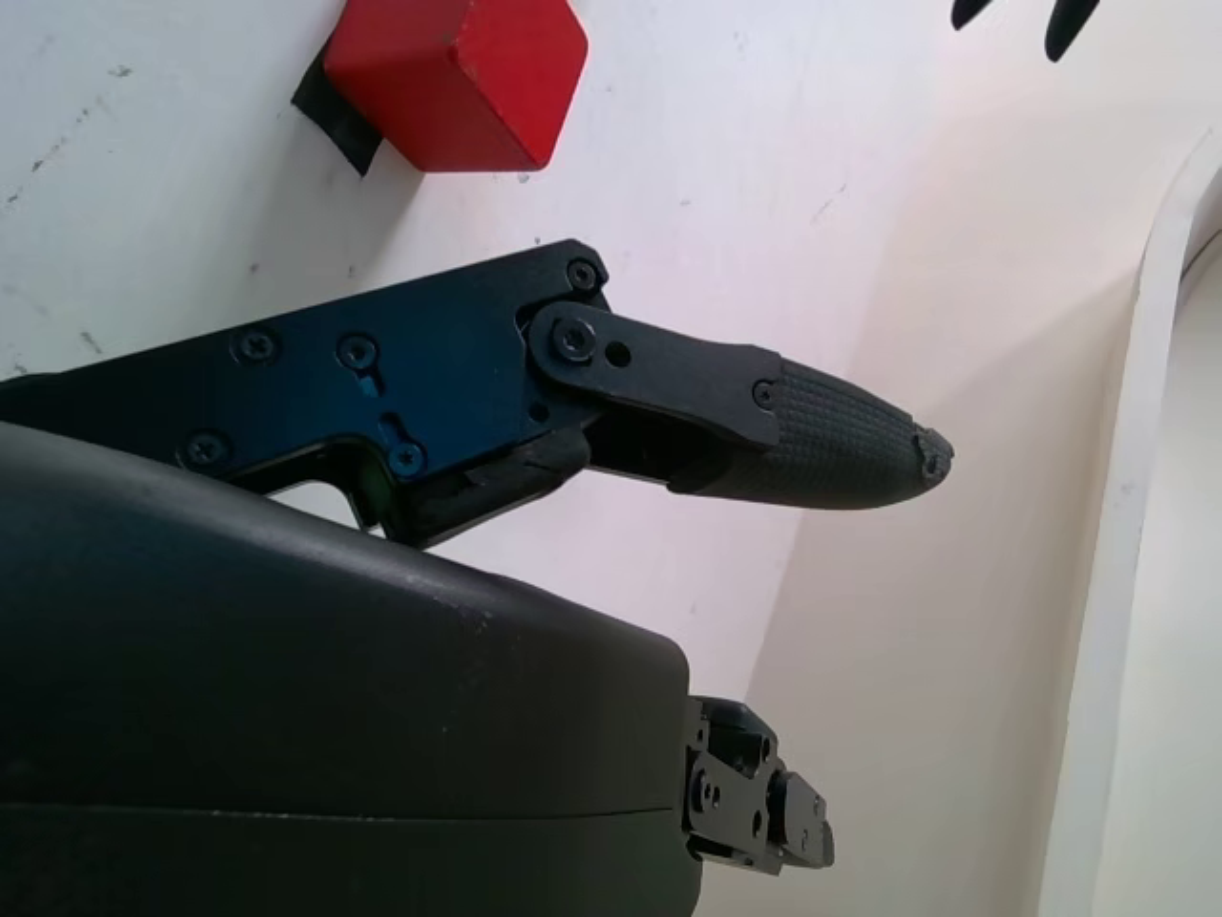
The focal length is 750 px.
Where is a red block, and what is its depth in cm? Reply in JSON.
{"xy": [461, 67], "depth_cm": 17.8}
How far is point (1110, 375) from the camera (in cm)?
76.0
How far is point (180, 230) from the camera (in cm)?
17.4
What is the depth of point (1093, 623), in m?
0.572
